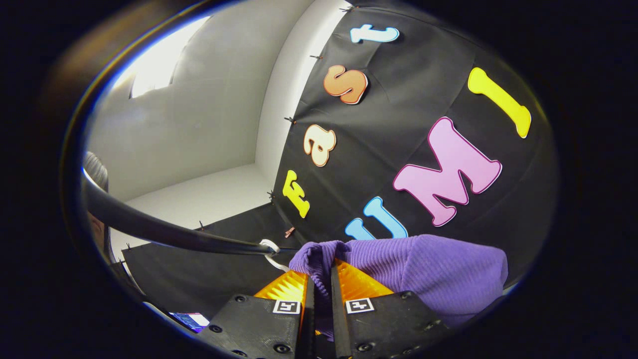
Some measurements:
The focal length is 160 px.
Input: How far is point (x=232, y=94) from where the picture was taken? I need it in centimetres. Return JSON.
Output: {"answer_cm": 152.5}
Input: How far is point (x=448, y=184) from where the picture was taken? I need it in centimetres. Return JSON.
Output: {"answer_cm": 39.6}
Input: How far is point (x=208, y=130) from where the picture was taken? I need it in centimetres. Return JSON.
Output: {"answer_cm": 166.5}
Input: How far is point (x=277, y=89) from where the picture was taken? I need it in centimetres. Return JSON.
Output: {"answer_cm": 161.2}
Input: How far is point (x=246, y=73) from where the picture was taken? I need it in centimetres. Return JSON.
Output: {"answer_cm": 139.7}
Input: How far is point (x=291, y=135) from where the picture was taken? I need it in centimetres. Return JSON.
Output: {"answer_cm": 101.3}
